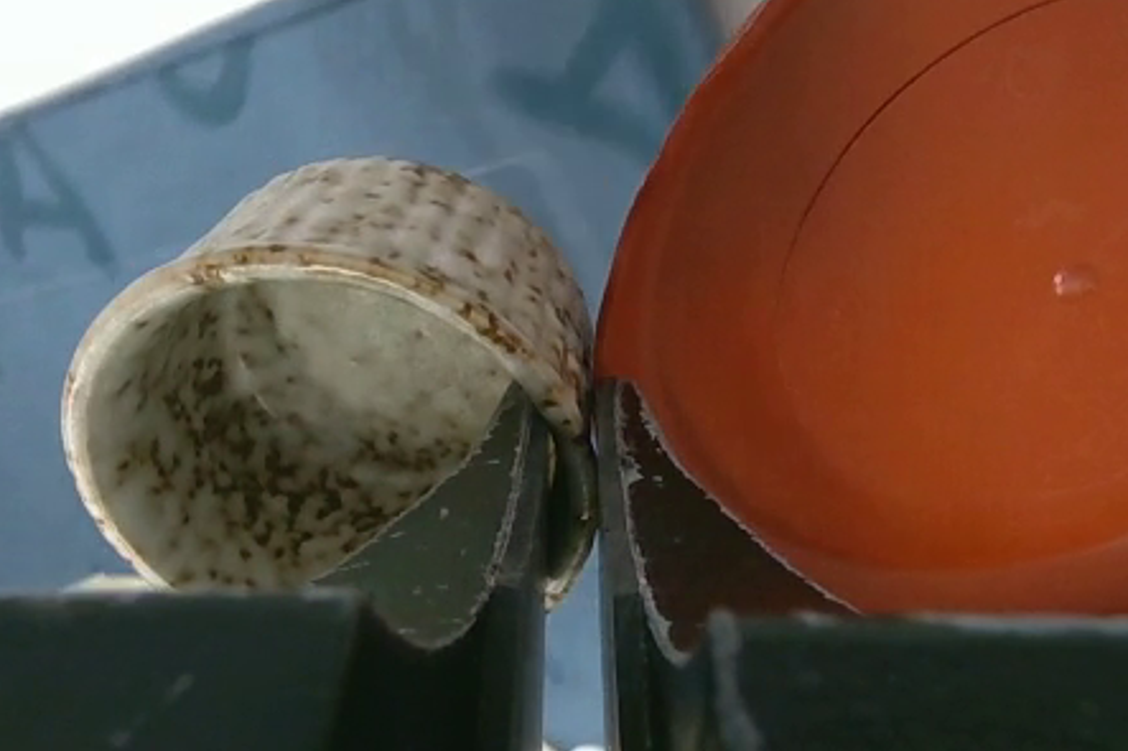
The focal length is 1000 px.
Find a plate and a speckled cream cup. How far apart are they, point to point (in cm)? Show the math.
Plate: at (1014, 299), depth ≈ 17.7 cm
Speckled cream cup: at (283, 385), depth ≈ 16.0 cm
Difference in the image plane ≈ 12.5 cm
Depth difference = 17.7 - 16.0 = 1.7 cm
Total distance = √(difference in the image plane² + depth difference²) = √(12.5² + 1.7²) = 12.6 cm
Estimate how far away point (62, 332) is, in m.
0.334
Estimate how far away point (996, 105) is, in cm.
16.5
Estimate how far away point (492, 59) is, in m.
0.223
